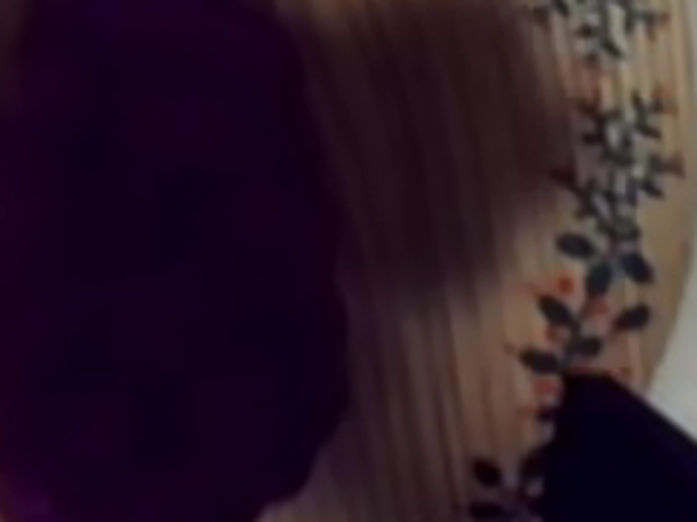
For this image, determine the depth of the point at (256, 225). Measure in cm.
Around 16 centimeters.
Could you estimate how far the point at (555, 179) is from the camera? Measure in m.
Looks like 0.19 meters.
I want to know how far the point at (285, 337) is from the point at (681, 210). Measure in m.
Roughly 0.08 meters in a straight line.
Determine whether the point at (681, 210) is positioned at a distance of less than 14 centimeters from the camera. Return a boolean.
False
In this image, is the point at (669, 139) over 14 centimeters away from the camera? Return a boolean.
True
